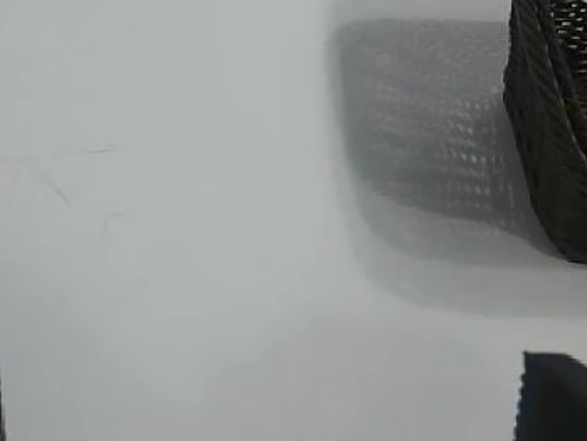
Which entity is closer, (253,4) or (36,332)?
(36,332)

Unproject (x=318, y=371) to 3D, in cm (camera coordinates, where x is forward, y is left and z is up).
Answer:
(39.1, -1.1, -6.8)

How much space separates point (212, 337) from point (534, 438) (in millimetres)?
285

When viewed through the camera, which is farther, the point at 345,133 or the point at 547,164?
the point at 345,133

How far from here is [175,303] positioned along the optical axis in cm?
40.4

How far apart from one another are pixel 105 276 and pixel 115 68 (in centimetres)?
14.4

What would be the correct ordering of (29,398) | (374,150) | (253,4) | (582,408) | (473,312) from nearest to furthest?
(582,408), (29,398), (473,312), (374,150), (253,4)

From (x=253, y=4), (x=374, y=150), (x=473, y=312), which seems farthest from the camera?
(x=253, y=4)

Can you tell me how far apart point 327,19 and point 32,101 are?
18.7 cm

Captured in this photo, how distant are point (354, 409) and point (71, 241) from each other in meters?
0.157

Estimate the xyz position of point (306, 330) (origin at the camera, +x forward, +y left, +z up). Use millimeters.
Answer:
(403, -6, -51)

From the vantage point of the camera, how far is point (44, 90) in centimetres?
47.8

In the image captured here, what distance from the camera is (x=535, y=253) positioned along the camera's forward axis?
0.444 m

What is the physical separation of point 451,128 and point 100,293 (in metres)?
0.218

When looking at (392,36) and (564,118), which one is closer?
(564,118)

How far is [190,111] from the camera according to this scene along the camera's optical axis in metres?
0.480

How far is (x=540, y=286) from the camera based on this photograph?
432 mm

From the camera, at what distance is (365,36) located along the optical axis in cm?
53.3

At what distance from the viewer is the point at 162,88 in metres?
0.488

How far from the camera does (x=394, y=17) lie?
546 mm

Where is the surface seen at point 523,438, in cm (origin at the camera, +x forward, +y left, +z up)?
(12.4, -3.2, -3.1)

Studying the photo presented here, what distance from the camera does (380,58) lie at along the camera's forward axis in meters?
0.522

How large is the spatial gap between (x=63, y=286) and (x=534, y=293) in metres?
0.226
